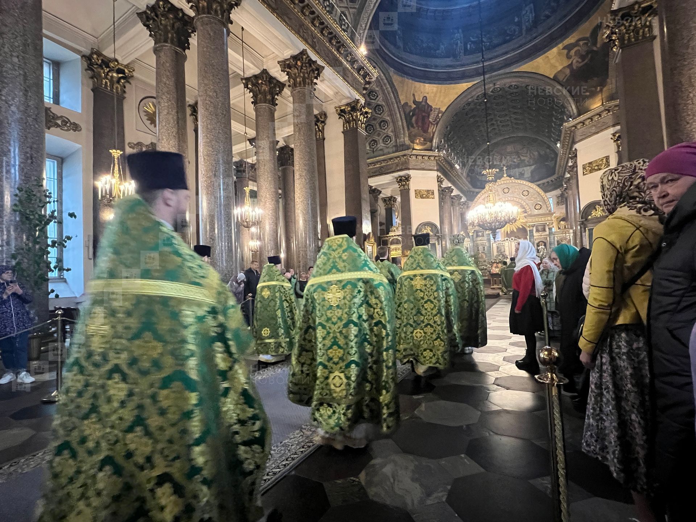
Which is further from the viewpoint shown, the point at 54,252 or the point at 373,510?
the point at 54,252

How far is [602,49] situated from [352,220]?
62.3 ft

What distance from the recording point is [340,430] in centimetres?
262

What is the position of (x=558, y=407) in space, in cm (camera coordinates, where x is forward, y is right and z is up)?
(156, 99, -69)

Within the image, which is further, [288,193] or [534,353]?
[288,193]

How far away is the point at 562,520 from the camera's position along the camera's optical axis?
1484 mm

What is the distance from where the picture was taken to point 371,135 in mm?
19562

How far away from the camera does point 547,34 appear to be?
1703cm

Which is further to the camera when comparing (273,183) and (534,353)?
(273,183)

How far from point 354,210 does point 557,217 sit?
21.1 m

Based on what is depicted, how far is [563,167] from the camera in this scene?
920 inches

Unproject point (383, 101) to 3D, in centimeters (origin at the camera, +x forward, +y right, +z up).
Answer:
(1803, 193, 862)

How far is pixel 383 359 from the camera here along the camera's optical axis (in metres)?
2.79

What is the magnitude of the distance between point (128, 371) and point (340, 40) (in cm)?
1239

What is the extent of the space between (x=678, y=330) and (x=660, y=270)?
27 cm

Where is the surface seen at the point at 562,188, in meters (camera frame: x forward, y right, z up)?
(28.20, 18.08, 6.11)

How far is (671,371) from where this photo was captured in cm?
146

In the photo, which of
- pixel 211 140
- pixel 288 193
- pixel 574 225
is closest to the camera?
pixel 211 140

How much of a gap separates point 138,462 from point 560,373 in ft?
12.5

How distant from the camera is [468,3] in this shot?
18.8m

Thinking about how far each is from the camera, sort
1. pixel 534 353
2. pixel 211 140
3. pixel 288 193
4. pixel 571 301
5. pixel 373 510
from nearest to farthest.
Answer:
pixel 373 510, pixel 571 301, pixel 534 353, pixel 211 140, pixel 288 193

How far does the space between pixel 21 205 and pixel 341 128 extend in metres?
9.95

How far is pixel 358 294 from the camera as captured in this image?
2.78m
